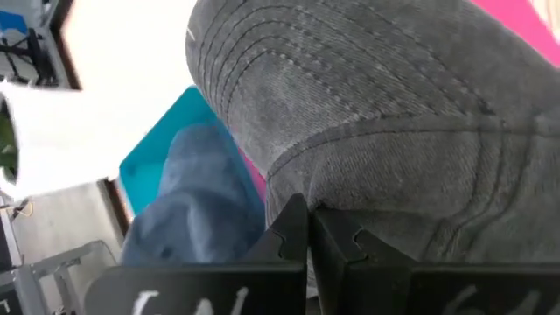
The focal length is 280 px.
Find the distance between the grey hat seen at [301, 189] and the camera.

around 9.9 centimetres

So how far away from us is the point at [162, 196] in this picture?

around 25.8 centimetres

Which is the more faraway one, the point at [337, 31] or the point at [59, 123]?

the point at [59, 123]

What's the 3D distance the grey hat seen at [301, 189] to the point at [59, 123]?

around 36.2 centimetres

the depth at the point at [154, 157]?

around 35.2 centimetres

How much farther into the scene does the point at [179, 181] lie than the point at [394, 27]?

around 17.8 centimetres

